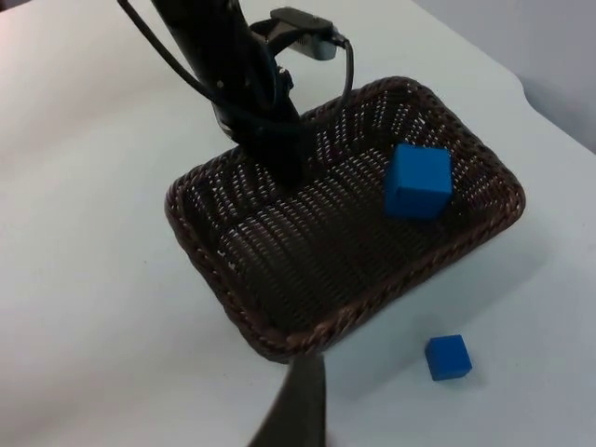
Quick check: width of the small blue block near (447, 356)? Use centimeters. Approximately 3.5 cm
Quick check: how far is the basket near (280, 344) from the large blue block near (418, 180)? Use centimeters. Approximately 20.6 cm
